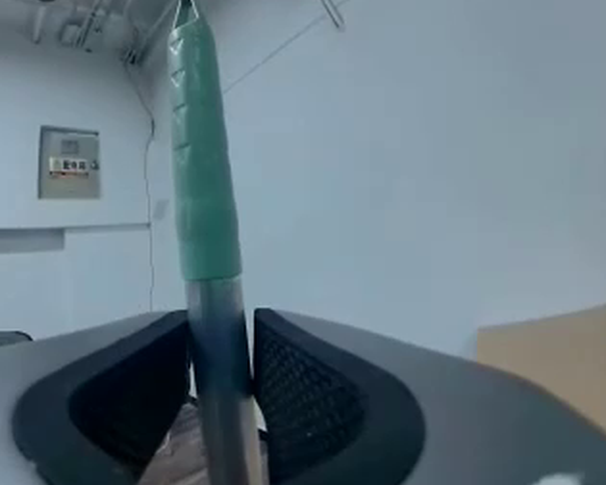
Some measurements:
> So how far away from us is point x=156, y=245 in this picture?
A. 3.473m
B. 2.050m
B.
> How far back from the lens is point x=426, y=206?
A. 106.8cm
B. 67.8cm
A.
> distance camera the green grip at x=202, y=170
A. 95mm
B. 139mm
A.
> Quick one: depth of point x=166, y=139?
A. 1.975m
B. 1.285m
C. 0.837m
A.
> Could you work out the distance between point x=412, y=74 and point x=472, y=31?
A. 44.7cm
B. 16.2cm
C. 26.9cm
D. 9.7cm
C.
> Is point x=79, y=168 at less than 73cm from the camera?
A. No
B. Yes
A.
